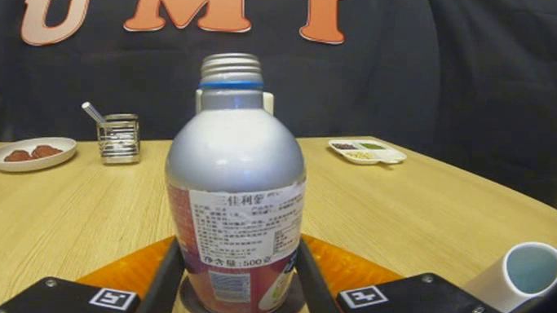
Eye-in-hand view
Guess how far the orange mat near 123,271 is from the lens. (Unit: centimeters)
9.3
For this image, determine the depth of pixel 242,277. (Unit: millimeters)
112
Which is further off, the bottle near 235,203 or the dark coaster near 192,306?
dark coaster
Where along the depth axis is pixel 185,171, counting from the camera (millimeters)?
100
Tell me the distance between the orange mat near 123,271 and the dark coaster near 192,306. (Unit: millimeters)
68
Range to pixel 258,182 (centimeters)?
10.0
